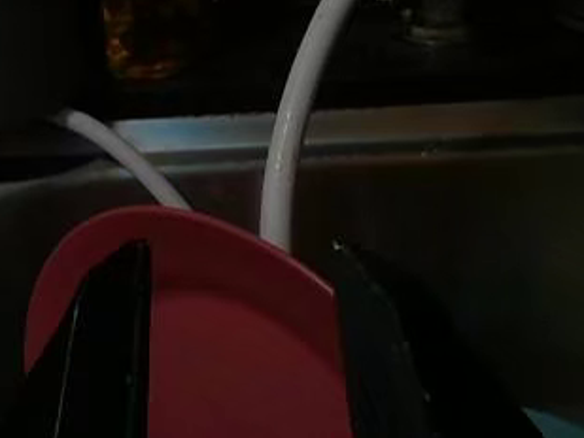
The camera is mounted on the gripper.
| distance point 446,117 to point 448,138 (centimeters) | 1.1 |
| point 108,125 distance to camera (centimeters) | 37.5 |
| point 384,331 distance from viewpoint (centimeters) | 9.0 |
